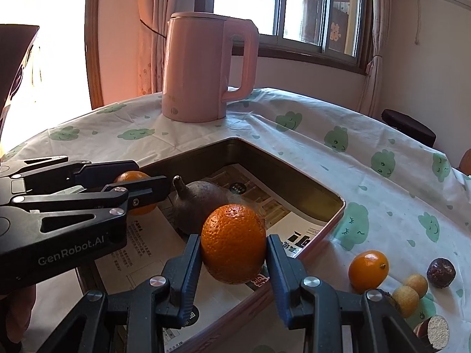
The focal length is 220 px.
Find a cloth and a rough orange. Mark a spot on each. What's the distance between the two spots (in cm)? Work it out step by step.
Cloth: at (412, 208), depth ≈ 22.9 cm
Rough orange: at (232, 236), depth ≈ 10.5 cm
Difference across the image ≈ 25.9 cm
Depth difference = 22.9 − 10.5 = 12.4 cm
Straight-line distance = √(difference across the image² + depth difference²) = √(25.9² + 12.4²) = 28.7 cm
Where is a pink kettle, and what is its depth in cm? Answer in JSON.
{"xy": [197, 95], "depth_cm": 37.2}
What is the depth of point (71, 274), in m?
0.134
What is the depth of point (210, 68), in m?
0.349
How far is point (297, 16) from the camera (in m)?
1.184
